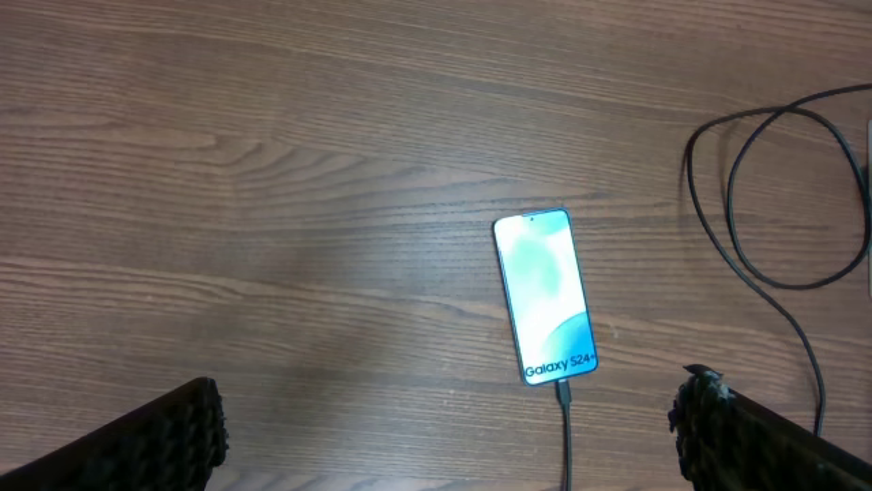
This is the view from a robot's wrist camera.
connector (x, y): column 563, row 396
